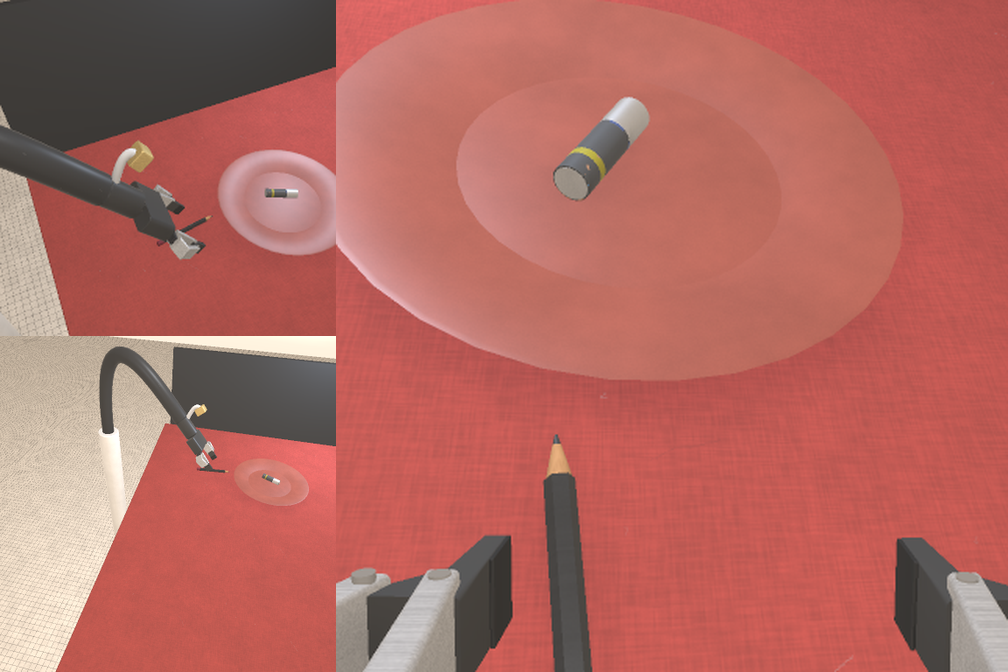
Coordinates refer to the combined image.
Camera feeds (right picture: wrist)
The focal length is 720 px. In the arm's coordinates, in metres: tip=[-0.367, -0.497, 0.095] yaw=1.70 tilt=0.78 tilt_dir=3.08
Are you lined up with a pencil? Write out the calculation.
Pencil: pixel (566, 575)
Going straight down, the gripper lands at: (670, 645)
Error right in the picture: about -0.033 m
Error up in the picture: about 0.015 m
Picture right, in the arm's axes = (cos(yaw), sin(yaw)) = (cos(1.70), sin(1.70)) = (-0.129, 0.992)
Picture up, in the arm's axes = (-sin(yaw), cos(yaw)) = (-0.992, -0.129)
Move = error right * picture right + error up * picture up = -0.033 * (-0.129, 0.992) + 0.015 * (-0.992, -0.129) = (-0.011, -0.035) m
Target = tip + move = (-0.367, -0.497) + (-0.011, -0.035) = (-0.378, -0.532) m
Length of the move = sqrt((-0.011)^2 + (-0.035)^2) = 0.037 m
Lined up (within 0.02 m)? 0.037 >= 0.02, so no
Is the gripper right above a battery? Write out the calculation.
Battery: pixel (601, 148)
Going straight down, the gripper lands at: (670, 645)
Error right in the picture: about -0.043 m
Error up in the picture: about 0.207 m
Picture right, in the arm's axes = (cos(yaw), sin(yaw)) = (cos(1.70), sin(1.70)) = (-0.129, 0.992)
Picture up, in the arm's axes = (-sin(yaw), cos(yaw)) = (-0.992, -0.129)
Move = error right * picture right + error up * picture up = -0.043 * (-0.129, 0.992) + 0.207 * (-0.992, -0.129) = (-0.200, -0.069) m
Target = tip + move = (-0.367, -0.497) + (-0.200, -0.069) = (-0.567, -0.566) m
Length of the move = sqrt((-0.200)^2 + (-0.069)^2) = 0.212 m
Lined up (within 0.02 m)? 0.212 >= 0.02, so no
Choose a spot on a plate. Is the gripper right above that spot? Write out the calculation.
Plate: pixel (664, 235)
Going straight down, the gripper lands at: (670, 645)
Error right in the picture: about -0.009 m
Error up in the picture: about 0.176 m
Picture right, in the arm's axes = (cos(yaw), sin(yaw)) = (cos(1.70), sin(1.70)) = (-0.129, 0.992)
Picture up, in the arm's axes = (-sin(yaw), cos(yaw)) = (-0.992, -0.129)
Move = error right * picture right + error up * picture up = -0.009 * (-0.129, 0.992) + 0.176 * (-0.992, -0.129) = (-0.173, -0.032) m
Target = tip + move = (-0.367, -0.497) + (-0.173, -0.032) = (-0.540, -0.529) m
Length of the move = sqrt((-0.173)^2 + (-0.032)^2) = 0.176 m
Lined up (within 0.02 m)? 0.176 >= 0.02, so no
